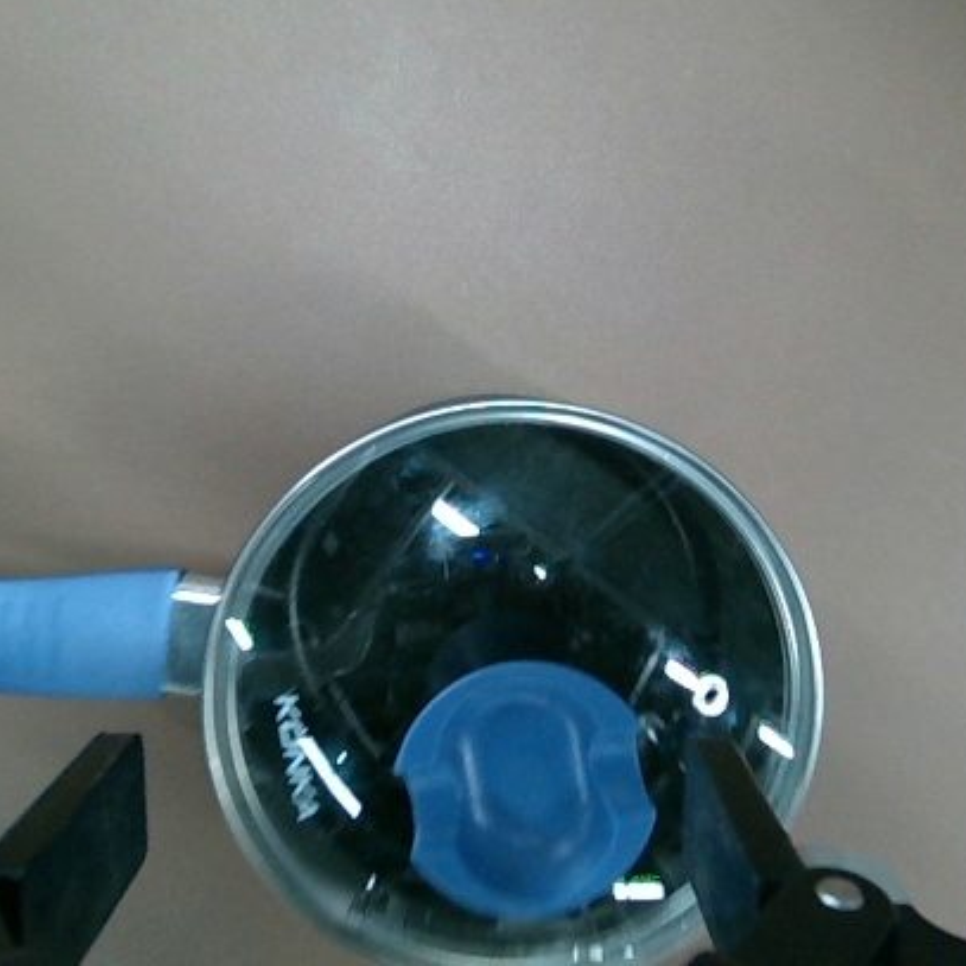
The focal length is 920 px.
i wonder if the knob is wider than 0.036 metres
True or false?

true

